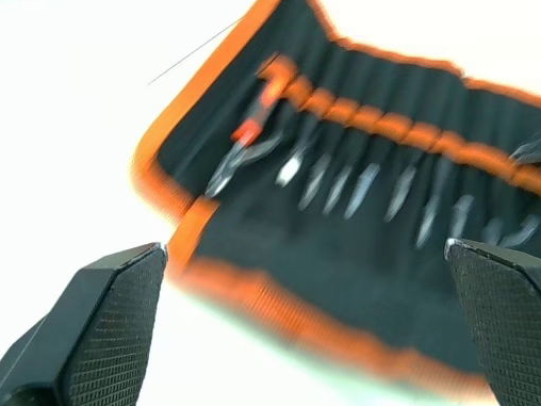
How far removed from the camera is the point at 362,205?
0.679 feet

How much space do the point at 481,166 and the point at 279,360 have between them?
0.492ft

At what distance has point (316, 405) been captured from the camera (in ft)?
0.513

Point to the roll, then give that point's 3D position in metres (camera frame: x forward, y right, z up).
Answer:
[379,269], at (0.187, 0.049, -0.030)

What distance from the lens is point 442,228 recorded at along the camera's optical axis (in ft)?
0.665

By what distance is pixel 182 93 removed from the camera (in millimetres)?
235

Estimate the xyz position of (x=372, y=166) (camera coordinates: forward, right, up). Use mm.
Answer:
(220, 53, 19)

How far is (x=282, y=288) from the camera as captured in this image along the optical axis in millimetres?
177

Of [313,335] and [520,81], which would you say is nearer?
[313,335]

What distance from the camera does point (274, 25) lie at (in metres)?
0.269

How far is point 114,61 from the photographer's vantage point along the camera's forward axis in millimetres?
251

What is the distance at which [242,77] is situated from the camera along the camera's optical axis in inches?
9.63

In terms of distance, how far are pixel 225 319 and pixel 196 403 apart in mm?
33

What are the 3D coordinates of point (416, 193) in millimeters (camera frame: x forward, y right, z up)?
(212, 74, 5)

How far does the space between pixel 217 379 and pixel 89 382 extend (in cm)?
10.5

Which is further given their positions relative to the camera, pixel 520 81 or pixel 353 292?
pixel 520 81

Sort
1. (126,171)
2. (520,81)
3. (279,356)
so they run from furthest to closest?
1. (520,81)
2. (126,171)
3. (279,356)

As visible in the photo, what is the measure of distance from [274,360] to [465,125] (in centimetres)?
16.8
